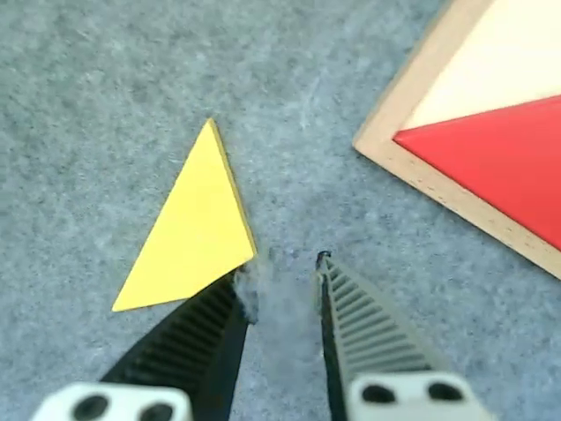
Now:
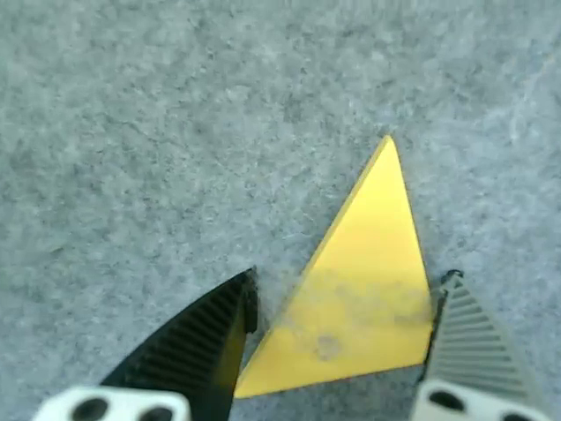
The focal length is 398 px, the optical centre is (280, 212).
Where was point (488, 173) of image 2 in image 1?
[288, 150]
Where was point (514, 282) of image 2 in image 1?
[313, 230]
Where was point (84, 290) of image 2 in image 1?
out of view
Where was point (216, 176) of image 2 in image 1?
[83, 141]
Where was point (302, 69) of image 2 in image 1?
[144, 61]
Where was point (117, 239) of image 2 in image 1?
[7, 187]
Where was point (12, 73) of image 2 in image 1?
out of view
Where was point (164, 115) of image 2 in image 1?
[36, 90]
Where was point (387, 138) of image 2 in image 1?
[210, 120]
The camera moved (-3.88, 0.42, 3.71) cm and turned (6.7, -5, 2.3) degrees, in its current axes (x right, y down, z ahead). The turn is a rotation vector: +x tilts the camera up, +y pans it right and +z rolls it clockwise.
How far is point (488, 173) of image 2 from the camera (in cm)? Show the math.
Same point in image 1: (288, 150)
Lens distortion: small
With the camera's turn undone = (288, 150) rotated by (-6.7, 5, -2.3) degrees = (321, 196)
Disparity in x = 321 - 488 = -167 px
Pixels from centre = 321 - 280 = 41 px
Depth = (focal length * move right - pixels from centre * move ahead) / disparity = (398 * (-3.88) - 41 * 3.71) / (-167) = (-1544.24 - 152.11) / (-167) = -1696.35 / (-167) = 10.2 cm
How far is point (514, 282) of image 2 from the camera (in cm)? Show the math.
Same point in image 1: (313, 230)
Lens distortion: small
With the camera's turn undone = (313, 230) rotated by (-6.7, 5, -2.3) degrees = (351, 276)
Disparity in x = 351 - 514 = -163 px
Pixels from centre = 351 - 280 = 71 px
Depth = (focal length * move right - pixels from centre * move ahead) / disparity = (398 * (-3.88) - 71 * 3.71) / (-163) = (-1544.24 - 263.41) / (-163) = -1807.65 / (-163) = 11.1 cm
